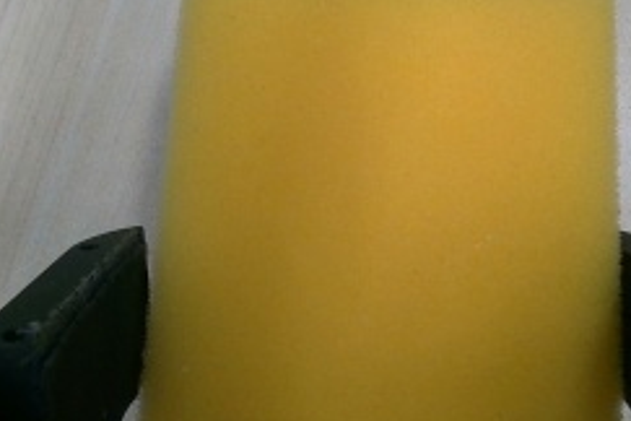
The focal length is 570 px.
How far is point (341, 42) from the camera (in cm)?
8.8
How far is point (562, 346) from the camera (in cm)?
8.1
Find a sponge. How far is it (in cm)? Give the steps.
Pixel: (390, 237)
Opposite edges: (162, 249), (616, 249)
Size in pixels = 616 - 162 = 454 px
Actual size ~ 6.1 cm
Distance from the camera = focal length * actual size / size in pixels = 570 * 6.1 / 454 = 7.7 cm
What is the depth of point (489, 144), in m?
0.086
